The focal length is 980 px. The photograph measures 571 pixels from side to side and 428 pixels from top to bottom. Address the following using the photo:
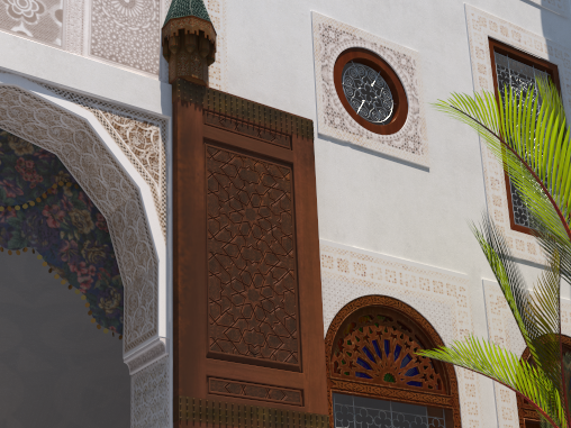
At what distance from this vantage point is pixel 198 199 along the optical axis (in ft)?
10.8

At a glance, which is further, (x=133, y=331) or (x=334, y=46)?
(x=334, y=46)

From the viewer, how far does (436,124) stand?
4273 mm

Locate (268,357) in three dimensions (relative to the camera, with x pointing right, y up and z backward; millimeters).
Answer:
(-57, -474, -3223)

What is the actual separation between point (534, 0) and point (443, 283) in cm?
181

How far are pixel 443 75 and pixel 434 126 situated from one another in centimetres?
29

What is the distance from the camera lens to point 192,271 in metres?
3.18

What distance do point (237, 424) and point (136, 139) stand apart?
1.01 m

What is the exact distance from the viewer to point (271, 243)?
11.2ft

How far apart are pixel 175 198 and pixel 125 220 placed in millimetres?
211

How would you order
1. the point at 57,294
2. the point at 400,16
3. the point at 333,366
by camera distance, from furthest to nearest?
the point at 57,294 → the point at 400,16 → the point at 333,366

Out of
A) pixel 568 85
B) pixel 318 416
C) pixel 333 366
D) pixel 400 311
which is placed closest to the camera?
pixel 318 416

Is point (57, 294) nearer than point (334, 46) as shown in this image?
No

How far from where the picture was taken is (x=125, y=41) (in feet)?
11.4

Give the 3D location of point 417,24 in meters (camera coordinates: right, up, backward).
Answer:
(0.57, 0.81, -4.45)

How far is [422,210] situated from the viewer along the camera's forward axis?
4.02 meters

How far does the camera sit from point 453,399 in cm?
372

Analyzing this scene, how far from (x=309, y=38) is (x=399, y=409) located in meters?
3.38

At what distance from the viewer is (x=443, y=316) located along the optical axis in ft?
12.6

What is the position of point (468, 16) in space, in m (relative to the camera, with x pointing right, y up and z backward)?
(0.83, 0.89, -4.67)

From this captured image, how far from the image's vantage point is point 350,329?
11.8 ft

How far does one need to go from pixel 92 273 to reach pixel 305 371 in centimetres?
80

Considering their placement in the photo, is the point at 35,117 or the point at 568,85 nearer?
the point at 35,117
